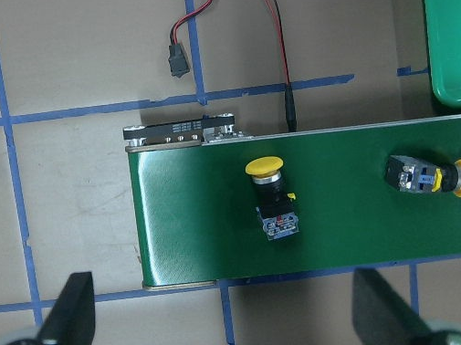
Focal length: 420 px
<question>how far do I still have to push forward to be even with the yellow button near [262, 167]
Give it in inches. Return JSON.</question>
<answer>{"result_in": 11.1}</answer>
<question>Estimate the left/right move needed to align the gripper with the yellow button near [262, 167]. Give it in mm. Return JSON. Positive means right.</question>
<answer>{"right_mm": 64}</answer>
